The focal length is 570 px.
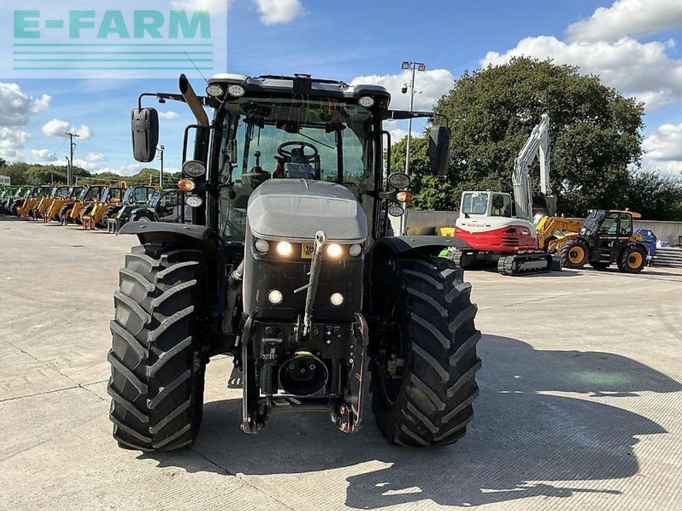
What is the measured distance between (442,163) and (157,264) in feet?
7.75

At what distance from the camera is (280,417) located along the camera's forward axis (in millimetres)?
4290

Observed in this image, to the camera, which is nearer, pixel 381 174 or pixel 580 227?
pixel 381 174

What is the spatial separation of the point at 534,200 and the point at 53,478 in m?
21.1

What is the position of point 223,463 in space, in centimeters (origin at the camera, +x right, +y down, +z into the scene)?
(-73, 128, 352)

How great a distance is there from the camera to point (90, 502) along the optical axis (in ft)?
9.91

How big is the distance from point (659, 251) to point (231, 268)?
868 inches

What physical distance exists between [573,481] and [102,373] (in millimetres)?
4047

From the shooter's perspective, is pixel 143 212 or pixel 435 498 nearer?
pixel 435 498

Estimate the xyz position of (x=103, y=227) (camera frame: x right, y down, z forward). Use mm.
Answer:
(-11502, -1375, 27671)

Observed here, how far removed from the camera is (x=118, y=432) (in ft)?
11.4

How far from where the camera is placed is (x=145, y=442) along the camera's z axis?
3.44 meters

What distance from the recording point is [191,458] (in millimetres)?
3565

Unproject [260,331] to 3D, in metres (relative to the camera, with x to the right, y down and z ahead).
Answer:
(-0.46, 0.44, 3.27)

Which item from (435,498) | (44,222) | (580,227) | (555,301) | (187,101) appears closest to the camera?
(435,498)

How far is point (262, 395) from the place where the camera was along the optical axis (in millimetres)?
3340

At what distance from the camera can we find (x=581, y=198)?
111 feet

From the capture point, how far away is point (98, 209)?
26874mm

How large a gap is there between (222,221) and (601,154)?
108ft

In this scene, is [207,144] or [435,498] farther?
[207,144]

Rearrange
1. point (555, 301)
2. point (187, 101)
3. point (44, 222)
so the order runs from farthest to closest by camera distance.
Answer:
point (44, 222)
point (555, 301)
point (187, 101)

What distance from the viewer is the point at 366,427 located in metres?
4.16

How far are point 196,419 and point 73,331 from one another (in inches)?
154
